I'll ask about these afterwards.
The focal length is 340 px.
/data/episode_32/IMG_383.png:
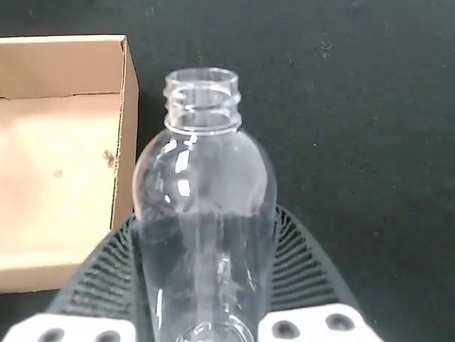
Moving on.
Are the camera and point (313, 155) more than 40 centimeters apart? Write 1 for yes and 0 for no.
0

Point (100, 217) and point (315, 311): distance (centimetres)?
16 centimeters.

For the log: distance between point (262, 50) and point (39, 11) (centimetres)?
20 centimeters.

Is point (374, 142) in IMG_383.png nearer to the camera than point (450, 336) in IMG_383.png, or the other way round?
Point (450, 336) in IMG_383.png.

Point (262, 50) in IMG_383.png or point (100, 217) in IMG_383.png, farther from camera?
Point (262, 50) in IMG_383.png.

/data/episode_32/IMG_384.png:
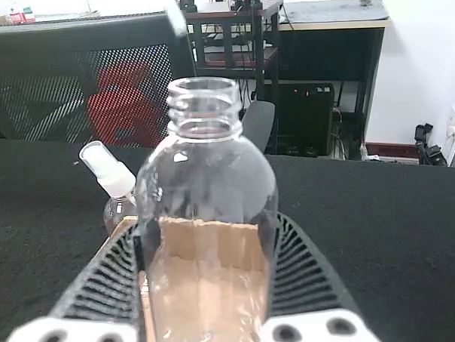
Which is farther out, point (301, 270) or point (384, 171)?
Point (384, 171).

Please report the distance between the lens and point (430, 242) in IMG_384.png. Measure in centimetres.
30 centimeters.

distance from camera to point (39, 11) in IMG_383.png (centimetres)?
30 centimeters.

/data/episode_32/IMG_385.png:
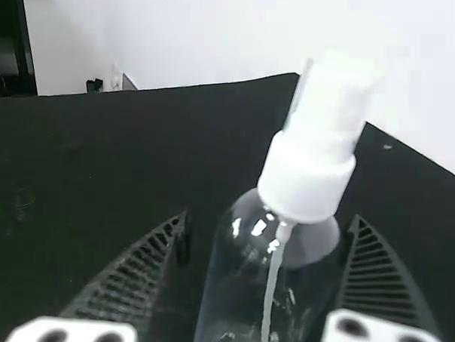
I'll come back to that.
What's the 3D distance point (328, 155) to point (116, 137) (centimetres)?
21 centimeters.

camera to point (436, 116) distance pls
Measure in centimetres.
36 centimeters.

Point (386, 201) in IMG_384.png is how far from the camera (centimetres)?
35 centimeters.

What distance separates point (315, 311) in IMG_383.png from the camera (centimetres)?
10 centimeters.

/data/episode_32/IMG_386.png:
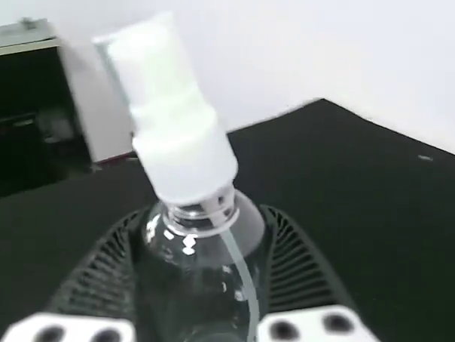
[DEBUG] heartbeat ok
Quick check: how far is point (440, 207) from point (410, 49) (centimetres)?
20 centimeters.

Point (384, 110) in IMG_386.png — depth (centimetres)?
47 centimeters.

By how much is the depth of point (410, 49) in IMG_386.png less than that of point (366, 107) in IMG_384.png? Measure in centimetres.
127 centimeters.

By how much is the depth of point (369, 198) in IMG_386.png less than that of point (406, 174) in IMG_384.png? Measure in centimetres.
5 centimeters.

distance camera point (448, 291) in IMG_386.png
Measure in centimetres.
24 centimeters.

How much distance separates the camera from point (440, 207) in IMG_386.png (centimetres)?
31 centimeters.

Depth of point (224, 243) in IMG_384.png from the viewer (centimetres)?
10 centimeters.

